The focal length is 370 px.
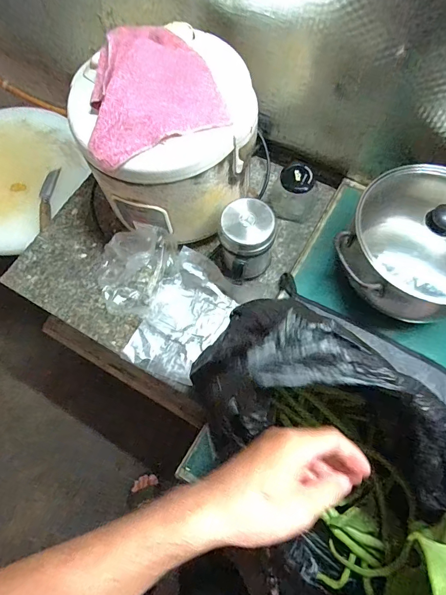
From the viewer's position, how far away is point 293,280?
0.621 m

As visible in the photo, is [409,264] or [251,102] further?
[409,264]

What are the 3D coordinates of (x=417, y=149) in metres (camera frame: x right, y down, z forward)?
(0.314, -0.237, 0.601)

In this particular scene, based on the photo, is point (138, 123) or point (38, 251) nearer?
point (138, 123)

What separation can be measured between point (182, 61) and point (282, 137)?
0.313 m

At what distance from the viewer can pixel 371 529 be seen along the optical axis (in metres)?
0.445

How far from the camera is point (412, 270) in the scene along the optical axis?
0.634 metres

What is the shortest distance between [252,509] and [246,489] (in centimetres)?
1.4

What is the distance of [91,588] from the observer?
247 mm

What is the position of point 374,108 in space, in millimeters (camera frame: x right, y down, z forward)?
(238, -295, 586)

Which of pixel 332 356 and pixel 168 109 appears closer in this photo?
pixel 332 356

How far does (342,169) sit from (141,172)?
1.371 ft

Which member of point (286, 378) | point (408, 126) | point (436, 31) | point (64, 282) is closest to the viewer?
point (286, 378)

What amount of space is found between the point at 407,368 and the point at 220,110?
459 mm

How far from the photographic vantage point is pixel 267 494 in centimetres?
27.2

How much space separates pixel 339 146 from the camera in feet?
2.222

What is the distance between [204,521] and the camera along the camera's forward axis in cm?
26.2

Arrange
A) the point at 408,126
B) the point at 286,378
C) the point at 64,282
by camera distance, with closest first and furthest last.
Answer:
the point at 286,378, the point at 408,126, the point at 64,282

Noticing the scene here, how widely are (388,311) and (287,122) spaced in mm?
389

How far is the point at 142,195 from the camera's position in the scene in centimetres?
52.7

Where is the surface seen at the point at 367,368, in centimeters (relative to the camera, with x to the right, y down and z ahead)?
(9.7, 4.7, 24.9)

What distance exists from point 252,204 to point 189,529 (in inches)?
16.63

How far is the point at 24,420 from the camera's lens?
137.2 centimetres
